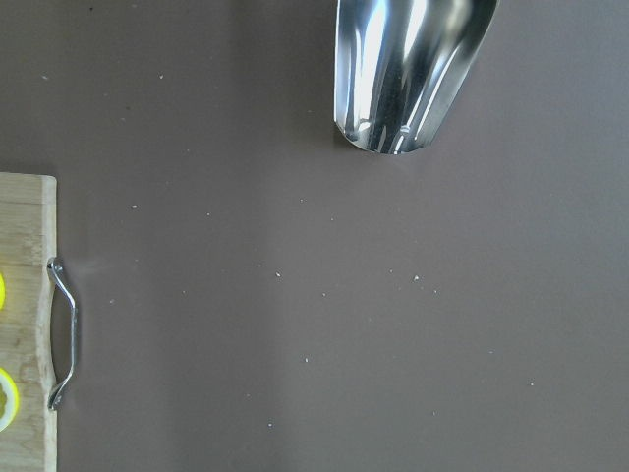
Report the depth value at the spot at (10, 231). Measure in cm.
Around 32.4 centimeters.

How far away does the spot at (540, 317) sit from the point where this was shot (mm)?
About 336 millimeters.

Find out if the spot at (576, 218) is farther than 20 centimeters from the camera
yes

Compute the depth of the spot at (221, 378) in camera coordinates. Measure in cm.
Looks like 34.9 centimeters.

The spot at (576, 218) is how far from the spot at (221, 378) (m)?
It's about 0.288 meters.

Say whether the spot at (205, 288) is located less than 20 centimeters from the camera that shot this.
no

